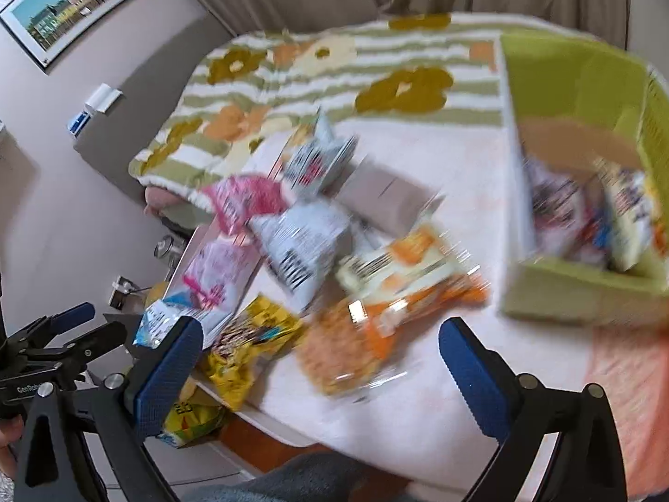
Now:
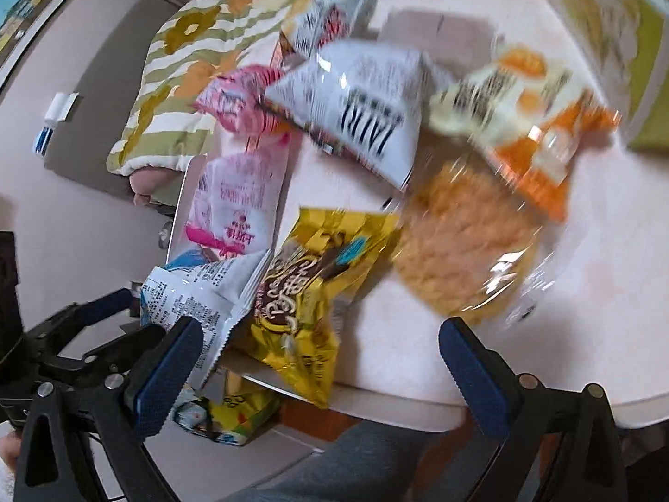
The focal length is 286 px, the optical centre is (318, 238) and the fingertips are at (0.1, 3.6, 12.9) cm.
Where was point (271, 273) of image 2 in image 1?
[227, 329]
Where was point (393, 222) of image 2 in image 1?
[302, 322]
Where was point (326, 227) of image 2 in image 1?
[267, 312]
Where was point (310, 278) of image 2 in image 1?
[246, 340]
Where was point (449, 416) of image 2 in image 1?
[298, 440]
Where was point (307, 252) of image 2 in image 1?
[251, 323]
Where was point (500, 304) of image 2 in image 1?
[342, 389]
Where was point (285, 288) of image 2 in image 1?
[232, 340]
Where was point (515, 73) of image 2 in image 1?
[395, 260]
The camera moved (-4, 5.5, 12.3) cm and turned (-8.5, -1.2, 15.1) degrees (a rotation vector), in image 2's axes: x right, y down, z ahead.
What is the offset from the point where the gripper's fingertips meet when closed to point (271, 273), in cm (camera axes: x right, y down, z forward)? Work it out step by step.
Same point in image 1: (227, 329)
Lens distortion: too large to triangulate
Estimated depth: about 18.8 cm
Right of the camera = (x - centre x) * depth / focal length = (271 - 318) * 18.8 / 286 = -3.1 cm
Down from the camera = (y - centre y) * depth / focal length = (273 - 238) * 18.8 / 286 = 2.3 cm
From the fingertips = (right, down, depth) - fingertips = (-3.1, 2.3, 18.8) - (0.1, 3.6, 12.9) = (-3.2, -1.3, 5.9) cm
Between the fingers? no
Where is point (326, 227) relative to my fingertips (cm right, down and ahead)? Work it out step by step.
Same point in image 1: (267, 312)
Lens distortion: too large to triangulate
Estimated depth: about 18.7 cm
Right of the camera = (x - centre x) * depth / focal length = (326 - 318) * 18.7 / 286 = 0.5 cm
Down from the camera = (y - centre y) * depth / focal length = (227 - 238) * 18.7 / 286 = -0.7 cm
From the fingertips = (right, down, depth) - fingertips = (0.5, -0.7, 18.7) - (0.1, 3.6, 12.9) = (0.4, -4.3, 5.8) cm
Between the fingers? no
